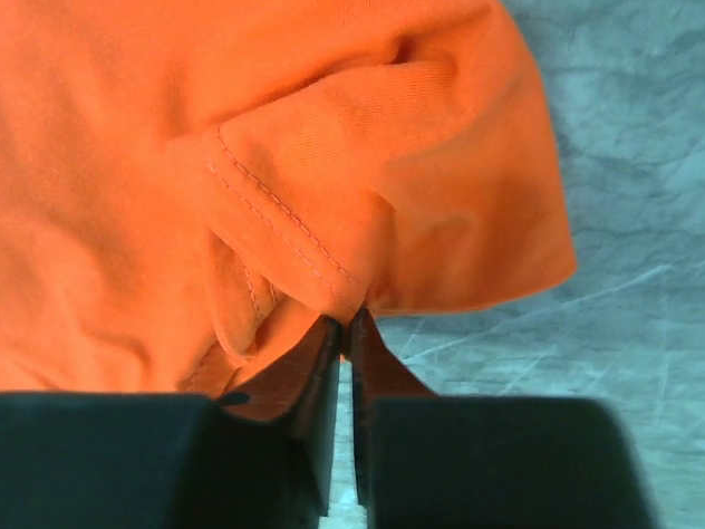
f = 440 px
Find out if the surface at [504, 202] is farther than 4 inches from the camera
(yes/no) Yes
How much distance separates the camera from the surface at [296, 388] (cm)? Somewhere near 8.2 centimetres.
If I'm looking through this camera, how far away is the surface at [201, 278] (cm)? About 15.5 centimetres from the camera.
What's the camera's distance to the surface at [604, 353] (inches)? Approximately 5.7 inches.
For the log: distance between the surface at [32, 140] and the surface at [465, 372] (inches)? 6.5 inches or so.
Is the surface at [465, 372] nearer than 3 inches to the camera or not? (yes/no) No
